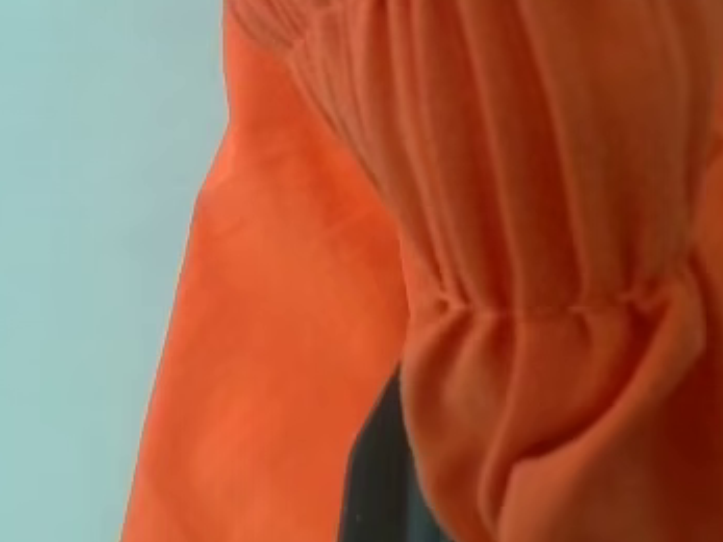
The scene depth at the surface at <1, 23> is 25 cm.
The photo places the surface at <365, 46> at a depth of 6 cm.
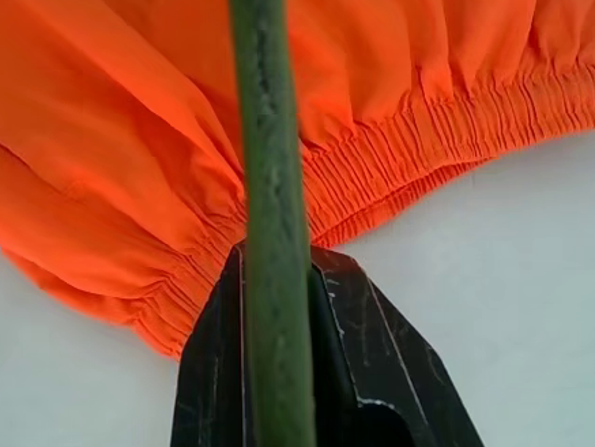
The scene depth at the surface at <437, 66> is 21 cm.
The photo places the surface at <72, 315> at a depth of 19 cm.
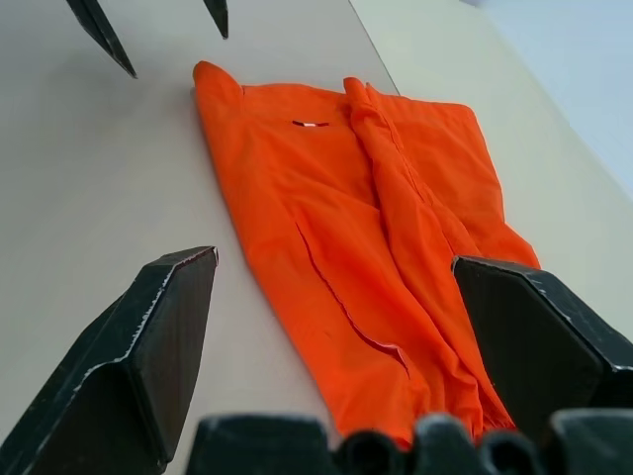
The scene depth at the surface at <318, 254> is 26 cm.
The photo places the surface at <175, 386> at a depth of 7 cm.
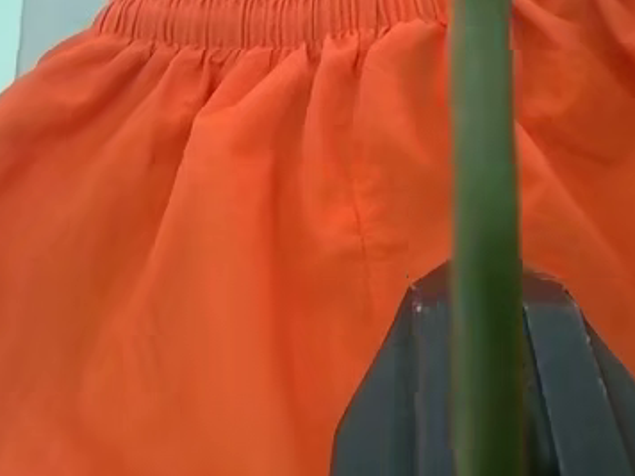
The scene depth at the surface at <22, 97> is 24 cm.
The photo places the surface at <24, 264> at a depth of 23 cm.
